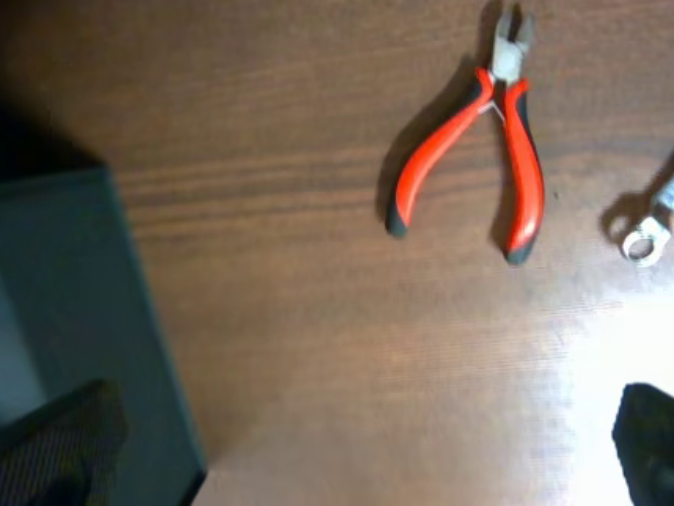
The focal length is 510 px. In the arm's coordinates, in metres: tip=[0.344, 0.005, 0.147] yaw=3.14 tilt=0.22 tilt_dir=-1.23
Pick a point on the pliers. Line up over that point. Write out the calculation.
Pliers: pixel (508, 49)
Going straight down, the gripper lands at: (395, 228)
Error right in the picture ≈ 0.047 m
Error up in the picture ≈ 0.078 m
Picture right, in the arm's axes = (cos(yaw), sin(yaw)) = (cos(3.14), sin(3.14)) = (-1.000, 0.002)
Picture up, in the arm's axes = (-sin(yaw), cos(yaw)) = (-0.002, -1.000)
Move = error right × picture right + error up × picture up = 0.047 × (-1.000, 0.002) + 0.078 × (-0.002, -1.000) = (-0.047, -0.078) m
New position = tip + move = (0.344, 0.005) + (-0.047, -0.078) = (0.297, -0.073) m
Distance to move = √((-0.047)² + (-0.078)²) = 0.091 m
Lined up before the move (within 0.02 m)? 0.091 ≥ 0.02, so no
